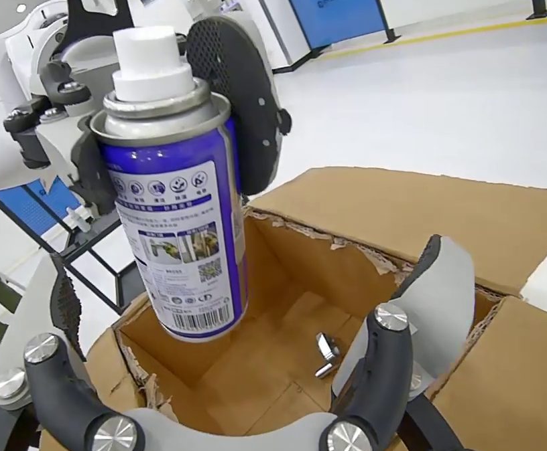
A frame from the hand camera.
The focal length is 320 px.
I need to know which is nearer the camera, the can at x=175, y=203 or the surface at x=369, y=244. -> the can at x=175, y=203
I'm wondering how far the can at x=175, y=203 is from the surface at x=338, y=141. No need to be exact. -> 227cm
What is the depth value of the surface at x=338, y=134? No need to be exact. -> 234cm
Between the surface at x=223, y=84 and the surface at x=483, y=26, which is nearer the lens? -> the surface at x=223, y=84
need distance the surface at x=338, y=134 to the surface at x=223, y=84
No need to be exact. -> 234cm
